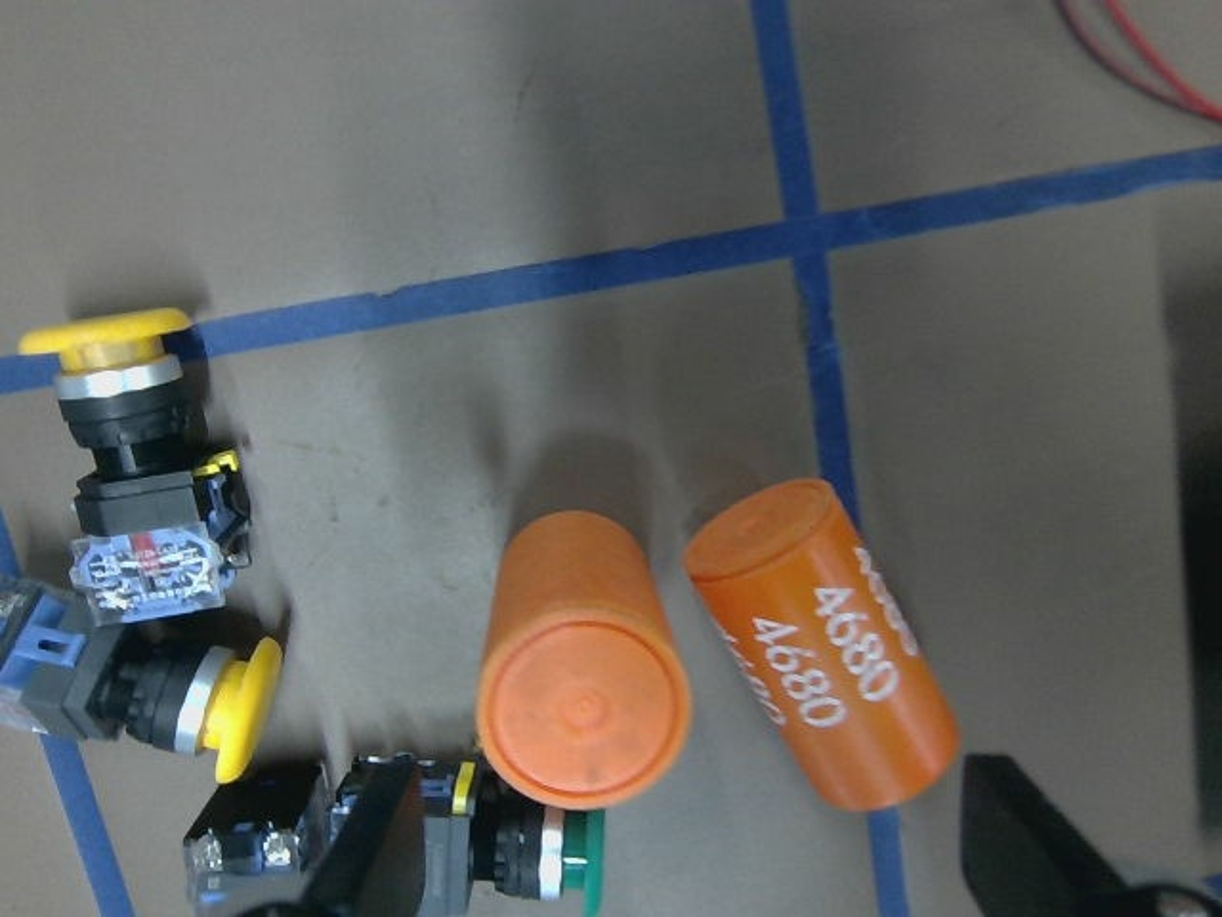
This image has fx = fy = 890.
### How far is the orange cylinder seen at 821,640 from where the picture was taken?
about 0.223 m

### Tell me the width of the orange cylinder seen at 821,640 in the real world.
about 0.043 m

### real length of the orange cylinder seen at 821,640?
about 0.090 m

